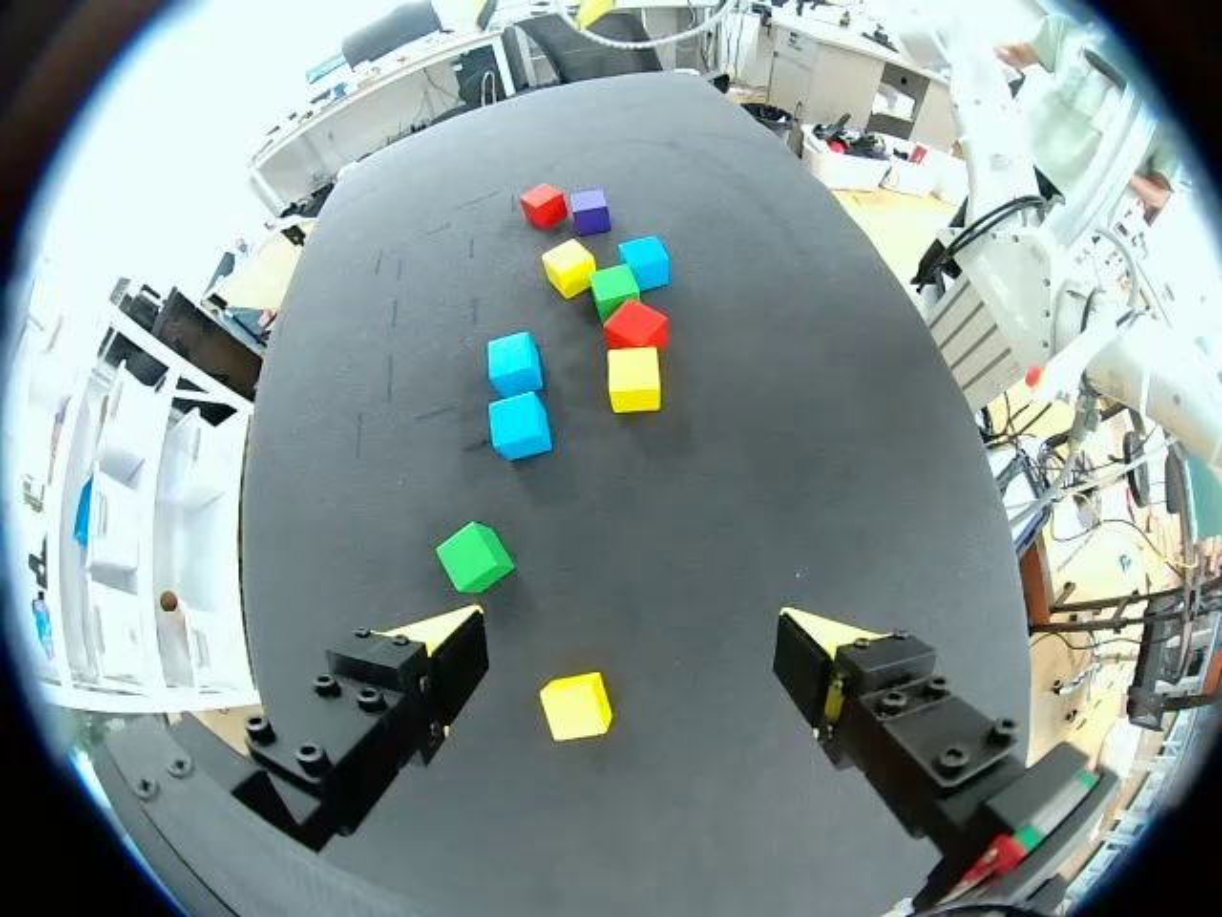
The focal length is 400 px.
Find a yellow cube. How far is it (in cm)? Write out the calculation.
Pixel: (634, 377)
Opposite edges: (633, 348), (633, 411)
Size in the image = 411 − 348 = 63 px
Real size ≈ 3.9 cm
Distance = focal length × real size ÷ size in the image = 400 × 3.9 ÷ 63 = 24.8 cm
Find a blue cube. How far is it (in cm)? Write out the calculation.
Pixel: (516, 419)
Opposite edges: (512, 398), (526, 458)
Size in the image = √((526 − 512)² + (458 − 398)²) = 62 px
Real size ≈ 3.8 cm
Distance = focal length × real size ÷ size in the image = 400 × 3.8 ÷ 62 = 24.5 cm
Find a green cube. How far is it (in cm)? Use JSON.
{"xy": [613, 285], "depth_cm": 25.9}
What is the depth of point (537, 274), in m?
0.31
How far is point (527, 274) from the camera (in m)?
0.31
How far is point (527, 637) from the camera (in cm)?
22.5
